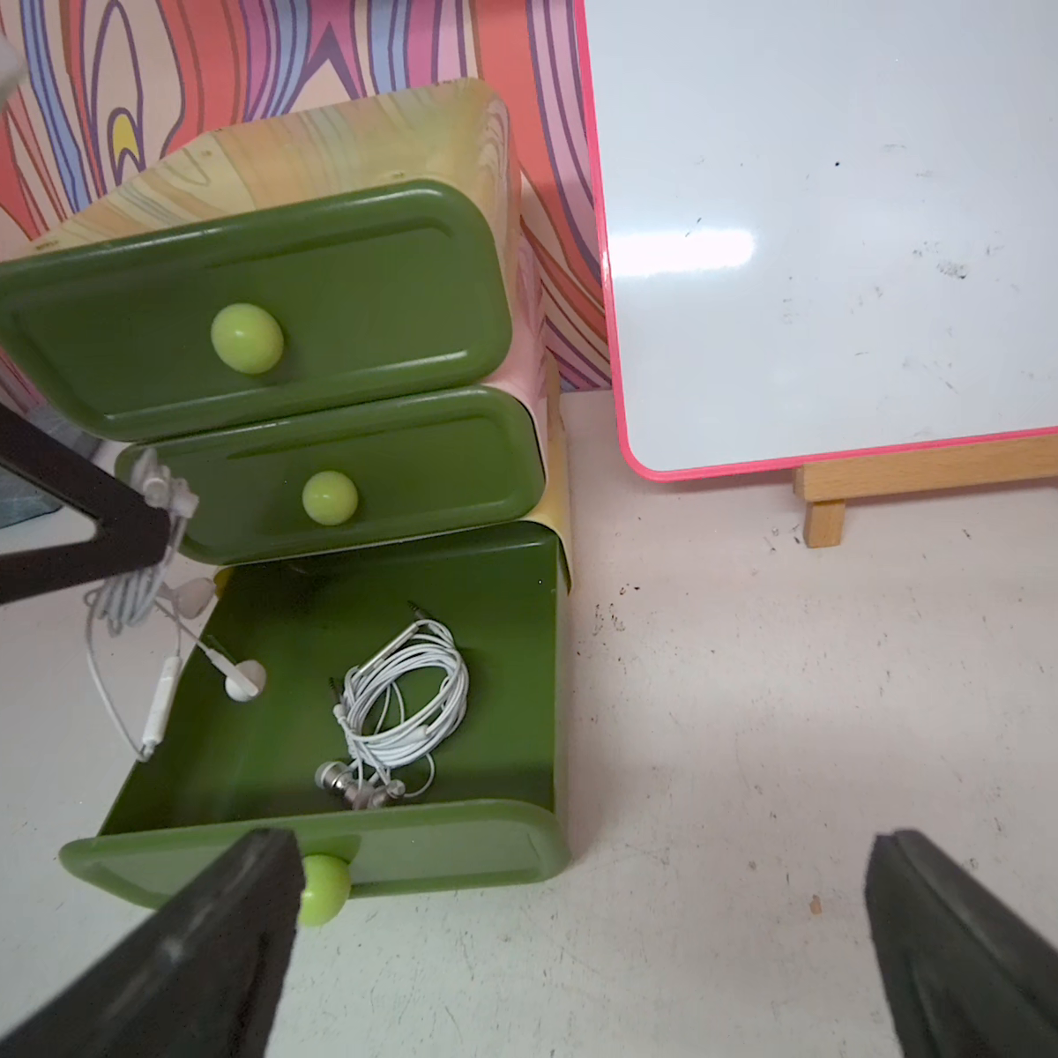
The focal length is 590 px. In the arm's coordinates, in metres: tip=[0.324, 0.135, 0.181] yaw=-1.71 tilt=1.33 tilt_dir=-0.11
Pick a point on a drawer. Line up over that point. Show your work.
Drawer: at (510, 641)
Where the gripper would land: below the picture
Offset right in the picture ≈ -0.074 m
Offset up in the picture ≈ 0.185 m
Picture right, in the arm's axes = (cos(yaw), sin(yaw)) = (cos(-1.71), sin(-1.71)) = (-0.139, -0.990)
Picture up, in the arm's axes = (-sin(yaw), cos(yaw)) = (0.990, -0.139)
Move = offset right × picture right + offset up × picture up = -0.074 × (-0.139, -0.990) + 0.185 × (0.990, -0.139) = (0.193, 0.048) m
Goal = tip + move = (0.324, 0.135) + (0.193, 0.048) = (0.517, 0.183) m
Length of the move = √(0.193² + 0.048²) = 0.199 m
Lined up to begin with (within 0.02 m)? 0.199 ≥ 0.02, so no
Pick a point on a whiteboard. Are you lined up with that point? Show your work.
Whiteboard: at (948, 229)
Where the gripper would land: below the picture
Offset right in the picture ≈ 0.185 m
Offset up in the picture ≈ 0.295 m
Picture right, in the arm's axes = (cos(yaw), sin(yaw)) = (cos(-1.71), sin(-1.71)) = (-0.139, -0.990)
Picture up, in the arm's axes = (-sin(yaw), cos(yaw)) = (0.990, -0.139)
Move = offset right × picture right + offset up × picture up = 0.185 × (-0.139, -0.990) + 0.295 × (0.990, -0.139) = (0.266, -0.224) m
Goal = tip + move = (0.324, 0.135) + (0.266, -0.224) = (0.590, -0.089) m
Length of the move = √(0.266² + (-0.224)²) = 0.348 m
Lined up (within 0.02 m)? 0.348 ≥ 0.02, so no
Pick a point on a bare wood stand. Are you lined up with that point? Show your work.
Bare wood stand: at (966, 466)
Where the gripper would land: below the picture
Offset right in the picture ≈ 0.195 m
Offset up in the picture ≈ 0.238 m
Picture right, in the arm's axes = (cos(yaw), sin(yaw)) = (cos(-1.71), sin(-1.71)) = (-0.139, -0.990)
Picture up, in the arm's axes = (-sin(yaw), cos(yaw)) = (0.990, -0.139)
Move = offset right × picture right + offset up × picture up = 0.195 × (-0.139, -0.990) + 0.238 × (0.990, -0.139) = (0.209, -0.226) m
Goal = tip + move = (0.324, 0.135) + (0.209, -0.226) = (0.533, -0.091) m
Length of the move = √(0.209² + (-0.226)²) = 0.308 m
Lined up (within 0.02 m)? 0.308 ≥ 0.02, so no
